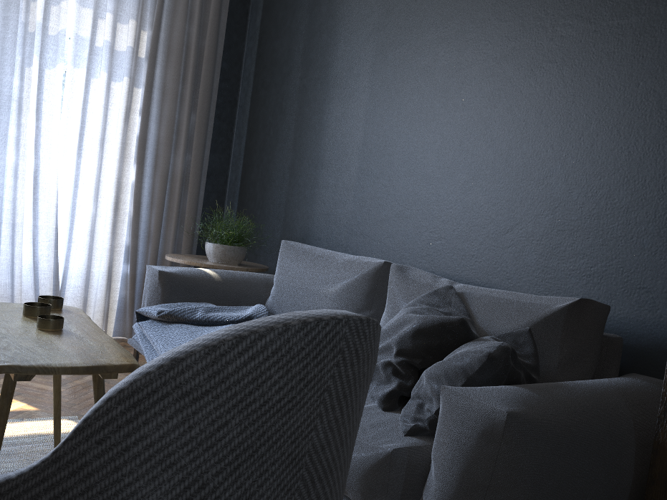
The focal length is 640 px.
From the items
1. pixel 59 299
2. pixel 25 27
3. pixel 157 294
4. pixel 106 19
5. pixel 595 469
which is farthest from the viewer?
pixel 106 19

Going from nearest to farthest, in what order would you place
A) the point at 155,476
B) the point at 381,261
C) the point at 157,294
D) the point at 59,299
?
1. the point at 155,476
2. the point at 59,299
3. the point at 381,261
4. the point at 157,294

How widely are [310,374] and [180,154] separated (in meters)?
3.63

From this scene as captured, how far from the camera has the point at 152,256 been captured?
410 cm

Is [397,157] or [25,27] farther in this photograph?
[25,27]

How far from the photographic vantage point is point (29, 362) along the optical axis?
130cm

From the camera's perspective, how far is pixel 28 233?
370cm

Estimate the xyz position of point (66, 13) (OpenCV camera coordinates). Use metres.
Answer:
(-1.55, -1.38, 3.72)

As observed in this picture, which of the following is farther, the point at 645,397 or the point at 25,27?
the point at 25,27

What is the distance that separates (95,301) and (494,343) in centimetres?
302

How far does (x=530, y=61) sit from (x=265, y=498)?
2130 millimetres

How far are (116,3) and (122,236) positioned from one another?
1.40m

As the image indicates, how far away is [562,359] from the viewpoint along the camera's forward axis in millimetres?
1848

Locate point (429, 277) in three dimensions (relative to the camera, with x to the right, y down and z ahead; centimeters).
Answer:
(36, 10, 239)

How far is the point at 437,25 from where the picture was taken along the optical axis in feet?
9.42

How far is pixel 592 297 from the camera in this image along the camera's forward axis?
2.11 metres

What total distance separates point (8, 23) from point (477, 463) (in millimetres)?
3471

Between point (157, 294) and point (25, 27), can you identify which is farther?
point (25, 27)

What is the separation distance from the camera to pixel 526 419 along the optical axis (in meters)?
1.29

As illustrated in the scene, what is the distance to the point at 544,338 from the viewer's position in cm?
186

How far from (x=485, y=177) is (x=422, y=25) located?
2.87 ft

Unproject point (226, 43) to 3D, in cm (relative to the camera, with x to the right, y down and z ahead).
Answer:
(-75, -144, 445)

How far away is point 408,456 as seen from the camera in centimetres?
151
